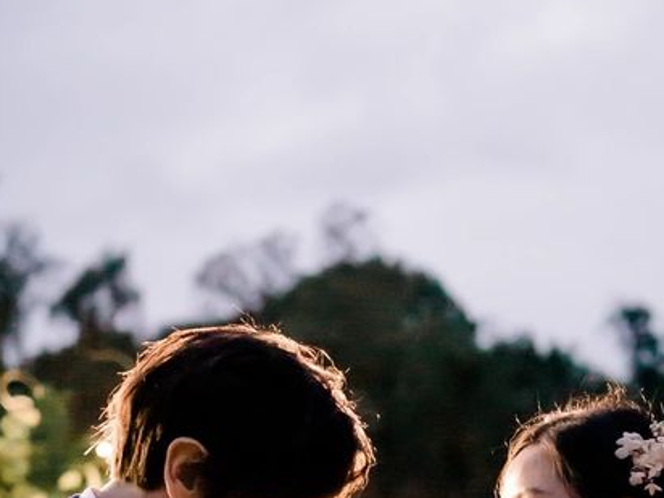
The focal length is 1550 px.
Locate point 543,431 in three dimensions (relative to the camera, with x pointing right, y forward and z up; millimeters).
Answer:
(559, 4092, -480)

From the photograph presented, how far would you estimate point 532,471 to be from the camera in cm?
402

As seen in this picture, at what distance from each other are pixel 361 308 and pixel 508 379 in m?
2.54

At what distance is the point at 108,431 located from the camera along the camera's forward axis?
127 inches

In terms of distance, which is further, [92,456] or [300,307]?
[300,307]

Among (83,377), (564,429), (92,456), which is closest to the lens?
(564,429)

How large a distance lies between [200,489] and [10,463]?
6.87ft

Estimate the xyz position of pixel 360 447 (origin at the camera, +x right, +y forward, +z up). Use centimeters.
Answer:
(6, 308, -39)

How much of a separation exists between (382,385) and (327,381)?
20070 mm

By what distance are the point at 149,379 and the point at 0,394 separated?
2075 millimetres

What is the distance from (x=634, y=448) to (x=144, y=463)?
1.61 m

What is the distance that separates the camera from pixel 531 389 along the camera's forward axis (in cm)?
2406

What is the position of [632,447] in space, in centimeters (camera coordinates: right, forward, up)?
(79, 408, -52)

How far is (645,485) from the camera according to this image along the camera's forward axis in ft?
13.3

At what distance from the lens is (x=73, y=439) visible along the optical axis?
5.12m

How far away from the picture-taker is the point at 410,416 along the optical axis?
2260 centimetres

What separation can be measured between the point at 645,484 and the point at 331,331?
1921cm

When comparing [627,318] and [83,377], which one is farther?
[627,318]

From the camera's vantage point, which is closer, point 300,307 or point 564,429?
point 564,429

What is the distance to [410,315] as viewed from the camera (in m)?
25.2

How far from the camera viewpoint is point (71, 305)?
2296cm

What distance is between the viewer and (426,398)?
74.3 feet

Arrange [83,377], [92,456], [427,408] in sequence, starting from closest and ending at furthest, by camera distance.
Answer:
1. [92,456]
2. [83,377]
3. [427,408]
